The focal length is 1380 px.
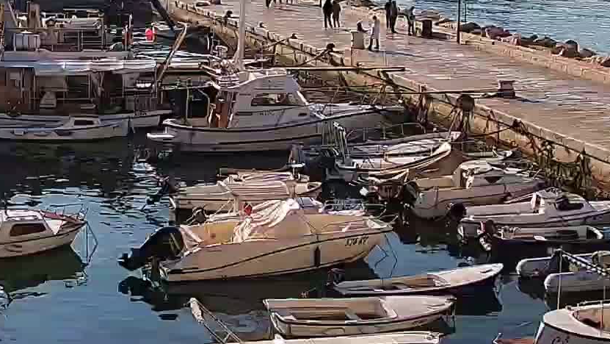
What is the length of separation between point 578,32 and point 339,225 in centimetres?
5371

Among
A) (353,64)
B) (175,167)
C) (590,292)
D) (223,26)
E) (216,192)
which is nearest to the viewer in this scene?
(590,292)

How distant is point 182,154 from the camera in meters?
42.9

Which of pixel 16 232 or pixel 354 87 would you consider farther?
pixel 354 87

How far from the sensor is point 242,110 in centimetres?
4278

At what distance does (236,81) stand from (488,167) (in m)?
10.4

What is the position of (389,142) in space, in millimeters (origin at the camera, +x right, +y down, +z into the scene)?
(2482, -886, 41551)

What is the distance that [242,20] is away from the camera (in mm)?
45203

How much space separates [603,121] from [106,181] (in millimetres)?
14419

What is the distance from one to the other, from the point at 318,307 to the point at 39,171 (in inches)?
680

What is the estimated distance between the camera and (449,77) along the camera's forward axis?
48.5 m

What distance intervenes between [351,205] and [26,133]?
13157 mm

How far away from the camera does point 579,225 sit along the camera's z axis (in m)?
33.0

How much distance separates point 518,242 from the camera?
3248cm

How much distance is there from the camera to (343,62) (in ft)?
168

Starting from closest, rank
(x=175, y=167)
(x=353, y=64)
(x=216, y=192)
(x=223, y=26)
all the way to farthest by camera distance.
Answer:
(x=216, y=192), (x=175, y=167), (x=353, y=64), (x=223, y=26)

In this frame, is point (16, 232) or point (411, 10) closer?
point (16, 232)

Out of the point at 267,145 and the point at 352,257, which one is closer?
the point at 352,257

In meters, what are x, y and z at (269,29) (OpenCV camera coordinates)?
(-1.55, -6.28, 61.21)

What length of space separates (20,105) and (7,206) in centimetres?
1289

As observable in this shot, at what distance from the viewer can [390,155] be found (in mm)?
40014

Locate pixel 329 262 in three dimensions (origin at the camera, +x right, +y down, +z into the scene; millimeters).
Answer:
(527, 1997, 31063)

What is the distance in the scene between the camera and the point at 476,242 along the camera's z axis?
110 feet
